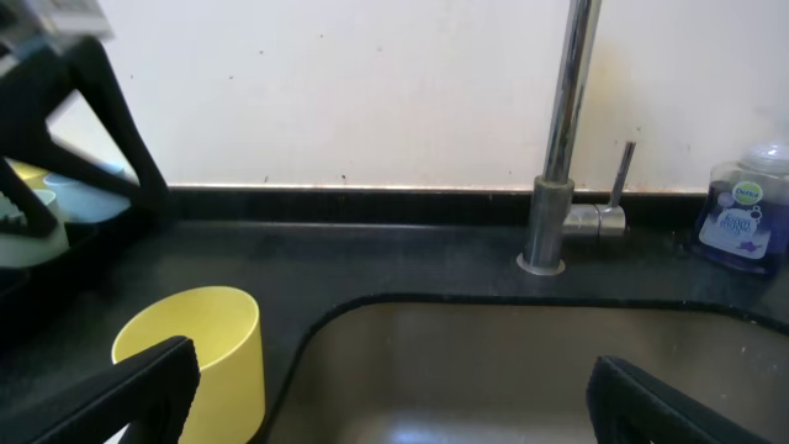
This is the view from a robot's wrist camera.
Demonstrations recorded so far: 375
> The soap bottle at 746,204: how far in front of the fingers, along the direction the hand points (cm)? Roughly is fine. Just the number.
29
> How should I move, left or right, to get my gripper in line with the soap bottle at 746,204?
right
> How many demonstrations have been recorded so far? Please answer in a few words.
375 demonstrations
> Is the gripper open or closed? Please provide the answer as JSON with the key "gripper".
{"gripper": "open"}
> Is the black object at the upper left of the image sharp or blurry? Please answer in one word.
Blurry
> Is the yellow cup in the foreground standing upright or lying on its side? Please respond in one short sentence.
The yellow cup is standing upright.
